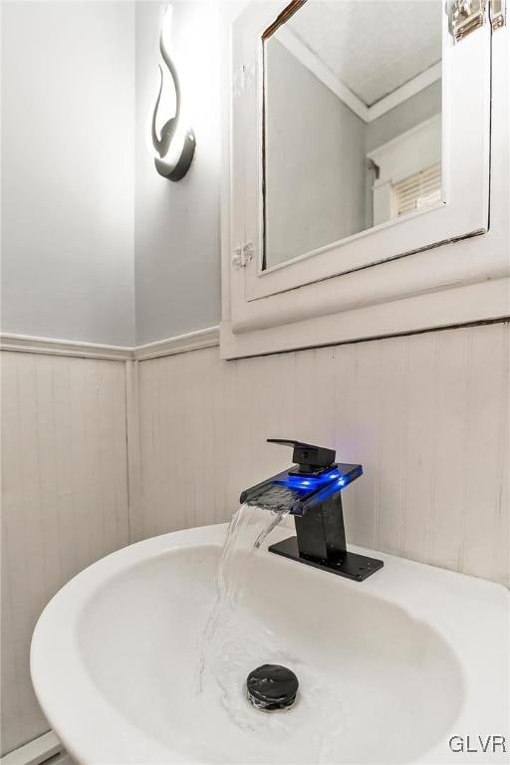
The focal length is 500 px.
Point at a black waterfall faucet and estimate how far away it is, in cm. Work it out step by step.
Position in the image: (314, 510)
Edge pixels: (281, 438), (349, 578)
Apparent size = √((349 - 281)² + (578 - 438)²) = 156 px
Physical size ≈ 19.1 cm
Depth = focal length · physical size / apparent size = 500 · 19.1 / 156 = 61.2 cm
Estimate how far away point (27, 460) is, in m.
1.020
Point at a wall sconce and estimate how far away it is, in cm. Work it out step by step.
Position in the image: (172, 127)
Edge pixels: (166, 10), (174, 179)
Apparent size = √((174 - 166)² + (179 - 10)²) = 169 px
Physical size ≈ 35.4 cm
Depth = focal length · physical size / apparent size = 500 · 35.4 / 169 = 104.7 cm
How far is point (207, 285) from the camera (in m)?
0.992
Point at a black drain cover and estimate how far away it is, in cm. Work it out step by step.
Position in the image: (272, 687)
Edge pixels: (246, 686), (297, 687)
Apparent size = √((297 - 246)² + (687 - 686)²) = 51 px
Physical size ≈ 5.3 cm
Depth = focal length · physical size / apparent size = 500 · 5.3 / 51 = 52.0 cm
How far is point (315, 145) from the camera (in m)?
0.793
